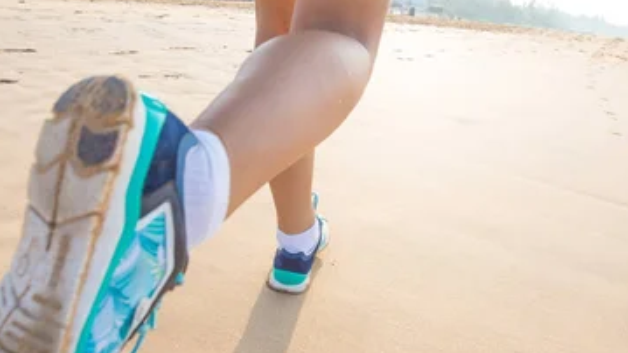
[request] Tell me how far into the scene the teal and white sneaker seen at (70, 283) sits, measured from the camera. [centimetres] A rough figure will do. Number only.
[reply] 37
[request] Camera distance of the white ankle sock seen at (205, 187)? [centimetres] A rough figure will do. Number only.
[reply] 41
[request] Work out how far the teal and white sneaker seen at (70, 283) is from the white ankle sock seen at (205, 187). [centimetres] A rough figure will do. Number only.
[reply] 10
